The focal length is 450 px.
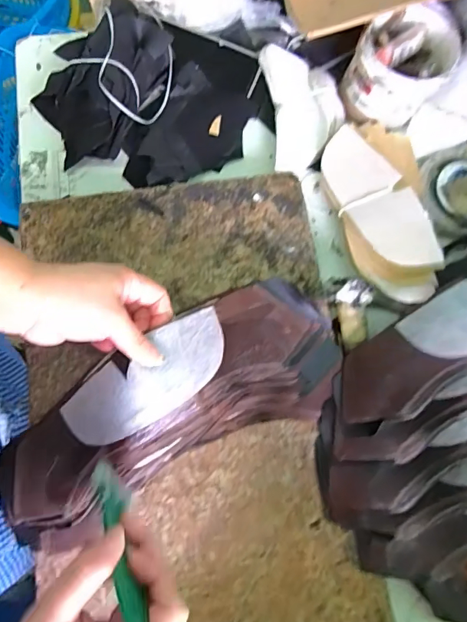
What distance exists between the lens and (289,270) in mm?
456

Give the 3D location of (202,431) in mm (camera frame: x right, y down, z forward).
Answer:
(-27, 101, 389)

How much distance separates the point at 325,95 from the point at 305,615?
19.68 inches

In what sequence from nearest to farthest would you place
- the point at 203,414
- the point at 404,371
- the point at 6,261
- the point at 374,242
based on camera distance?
the point at 6,261 → the point at 203,414 → the point at 404,371 → the point at 374,242

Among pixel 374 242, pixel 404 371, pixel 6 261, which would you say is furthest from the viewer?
pixel 374 242

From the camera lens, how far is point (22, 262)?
11.59 inches

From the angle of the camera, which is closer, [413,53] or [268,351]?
[268,351]

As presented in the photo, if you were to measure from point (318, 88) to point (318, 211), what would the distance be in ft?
0.44

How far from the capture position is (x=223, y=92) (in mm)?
494

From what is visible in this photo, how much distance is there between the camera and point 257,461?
0.43 metres

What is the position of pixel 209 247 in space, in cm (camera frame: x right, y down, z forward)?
(-2.5, -6.6, 45.5)

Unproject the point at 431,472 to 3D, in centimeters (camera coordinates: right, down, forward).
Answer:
(16.3, 13.3, 40.3)

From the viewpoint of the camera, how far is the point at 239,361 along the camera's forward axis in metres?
0.38

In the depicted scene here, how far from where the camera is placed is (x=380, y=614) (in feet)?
1.38

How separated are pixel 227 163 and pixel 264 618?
0.44 m

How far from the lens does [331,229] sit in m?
0.50

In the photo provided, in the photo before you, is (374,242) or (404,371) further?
(374,242)

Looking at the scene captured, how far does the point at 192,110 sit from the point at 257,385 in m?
0.31

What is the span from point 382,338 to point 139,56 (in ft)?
1.23

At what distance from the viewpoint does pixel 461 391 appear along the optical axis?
1.335 ft

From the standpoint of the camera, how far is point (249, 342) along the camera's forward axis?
15.53 inches

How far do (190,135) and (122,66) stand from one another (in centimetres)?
10.0
